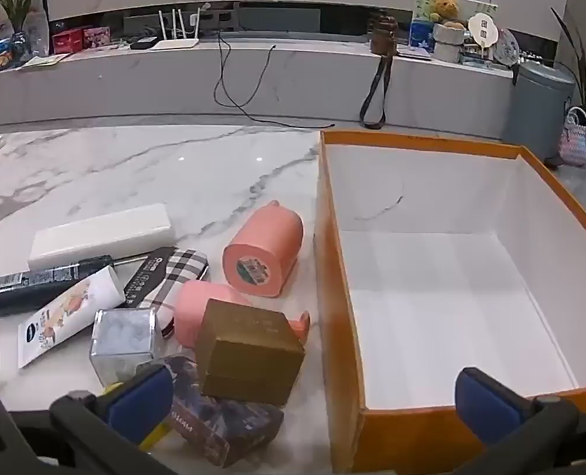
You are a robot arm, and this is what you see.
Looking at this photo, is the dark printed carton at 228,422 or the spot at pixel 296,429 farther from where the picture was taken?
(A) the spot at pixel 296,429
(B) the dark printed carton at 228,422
(A)
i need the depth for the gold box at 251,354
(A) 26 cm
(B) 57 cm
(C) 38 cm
(A)
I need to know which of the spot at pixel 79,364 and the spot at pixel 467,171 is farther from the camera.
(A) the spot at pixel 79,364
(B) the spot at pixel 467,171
(B)
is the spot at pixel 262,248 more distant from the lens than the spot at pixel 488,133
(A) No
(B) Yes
(A)
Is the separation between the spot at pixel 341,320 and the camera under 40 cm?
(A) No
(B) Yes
(B)
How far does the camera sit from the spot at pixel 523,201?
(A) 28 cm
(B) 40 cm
(B)
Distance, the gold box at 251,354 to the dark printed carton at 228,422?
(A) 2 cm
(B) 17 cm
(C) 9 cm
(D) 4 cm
(D)
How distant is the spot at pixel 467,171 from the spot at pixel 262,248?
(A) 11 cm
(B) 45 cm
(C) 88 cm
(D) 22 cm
(D)
